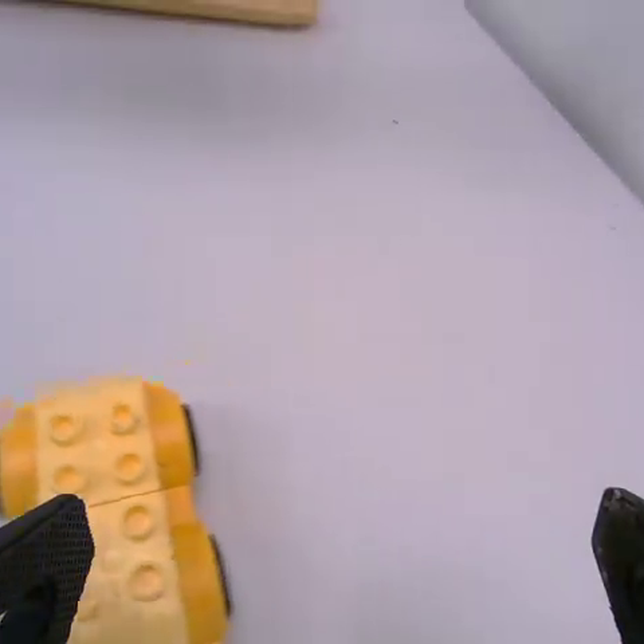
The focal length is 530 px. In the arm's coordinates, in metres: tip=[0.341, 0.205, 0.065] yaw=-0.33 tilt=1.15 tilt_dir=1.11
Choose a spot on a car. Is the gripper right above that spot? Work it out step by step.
Car: at (112, 463)
Spot straight below the gripper: (257, 622)
Offset right in the picture ≈ -0.050 m
Offset up in the picture ≈ 0.032 m
Picture right, in the arm's axes = (cos(yaw), sin(yaw)) = (cos(-0.33), sin(-0.33)) = (0.946, -0.324)
Picture up, in the arm's axes = (-sin(yaw), cos(yaw)) = (0.324, 0.946)
Move = offset right × picture right + offset up × picture up = -0.050 × (0.946, -0.324) + 0.032 × (0.324, 0.946) = (-0.037, 0.046) m
New position = tip + move = (0.341, 0.205) + (-0.037, 0.046) = (0.304, 0.251) m
Distance to move = √((-0.037)² + 0.046²) = 0.059 m
Lined up (within 0.02 m)? 0.059 ≥ 0.02, so no
